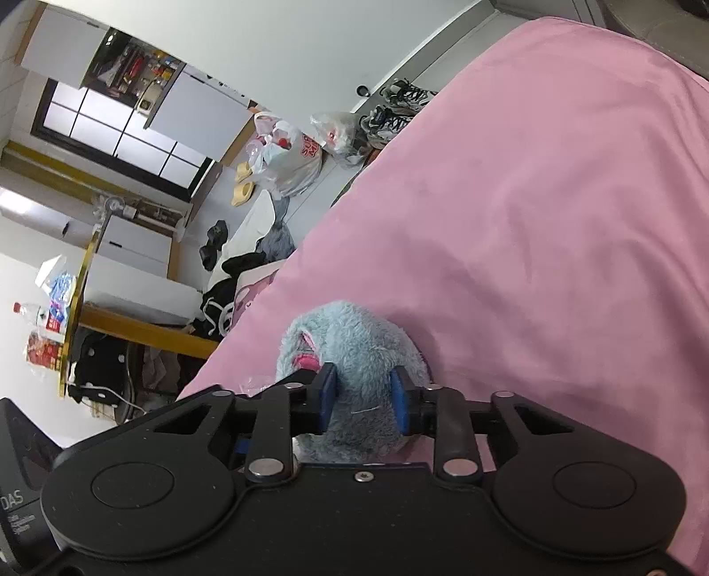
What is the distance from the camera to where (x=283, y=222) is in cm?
132.7

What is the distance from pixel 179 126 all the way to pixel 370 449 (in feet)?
8.153

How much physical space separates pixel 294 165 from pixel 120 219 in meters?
2.098

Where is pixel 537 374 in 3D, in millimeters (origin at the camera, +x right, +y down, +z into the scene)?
(80, 38, 135)

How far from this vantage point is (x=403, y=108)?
862 mm

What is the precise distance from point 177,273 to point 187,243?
0.273 meters

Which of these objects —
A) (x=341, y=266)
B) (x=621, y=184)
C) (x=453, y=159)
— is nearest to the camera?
(x=621, y=184)

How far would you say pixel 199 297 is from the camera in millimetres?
1727

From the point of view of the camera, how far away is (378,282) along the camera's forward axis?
0.741 ft

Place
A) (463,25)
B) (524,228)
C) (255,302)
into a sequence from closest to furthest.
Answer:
(524,228)
(255,302)
(463,25)

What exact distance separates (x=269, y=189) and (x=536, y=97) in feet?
4.947

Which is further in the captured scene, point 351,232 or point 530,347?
point 351,232

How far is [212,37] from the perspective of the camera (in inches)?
28.76

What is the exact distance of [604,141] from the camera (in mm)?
124

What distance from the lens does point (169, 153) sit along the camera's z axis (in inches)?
93.38

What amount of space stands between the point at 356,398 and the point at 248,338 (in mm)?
243

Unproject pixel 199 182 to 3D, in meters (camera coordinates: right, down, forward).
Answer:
(-1.537, -1.032, 2.681)

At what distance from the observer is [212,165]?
8.426ft

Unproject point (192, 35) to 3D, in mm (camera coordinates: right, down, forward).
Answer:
(-547, -819, 694)

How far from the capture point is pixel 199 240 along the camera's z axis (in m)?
2.175

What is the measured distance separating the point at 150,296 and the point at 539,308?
1.813 metres

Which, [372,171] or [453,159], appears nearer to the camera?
[453,159]

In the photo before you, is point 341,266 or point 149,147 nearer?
point 341,266
